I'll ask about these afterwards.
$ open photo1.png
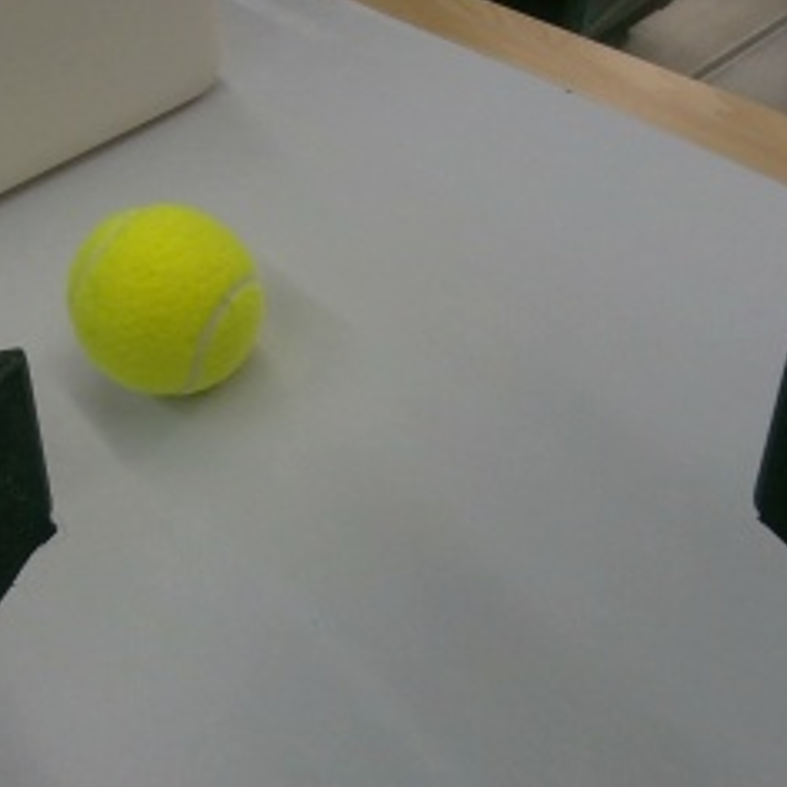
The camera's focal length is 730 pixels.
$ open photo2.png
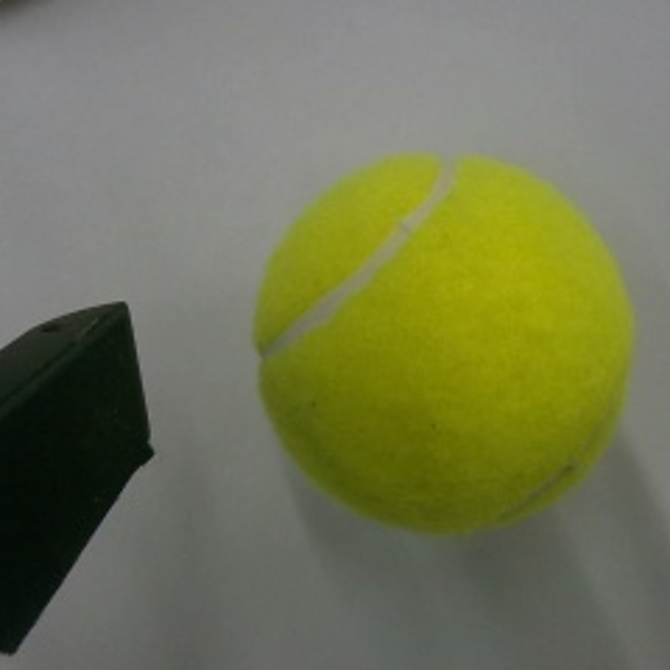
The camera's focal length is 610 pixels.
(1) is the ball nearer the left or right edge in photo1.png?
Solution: Left.
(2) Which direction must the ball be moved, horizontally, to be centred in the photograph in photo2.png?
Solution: Left.
